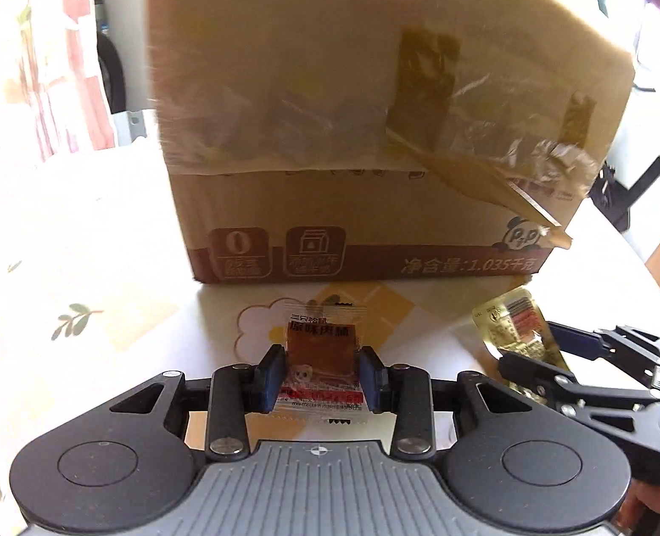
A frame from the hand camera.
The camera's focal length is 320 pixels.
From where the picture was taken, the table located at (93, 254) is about 22cm away.
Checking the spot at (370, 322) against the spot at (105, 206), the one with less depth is the spot at (370, 322).
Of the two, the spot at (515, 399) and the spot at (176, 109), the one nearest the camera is the spot at (515, 399).
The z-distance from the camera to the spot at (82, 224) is 24cm.
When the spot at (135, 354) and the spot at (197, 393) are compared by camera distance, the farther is the spot at (135, 354).
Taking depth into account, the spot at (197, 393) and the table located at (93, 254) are 21cm apart.
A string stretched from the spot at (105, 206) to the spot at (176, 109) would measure 21cm.
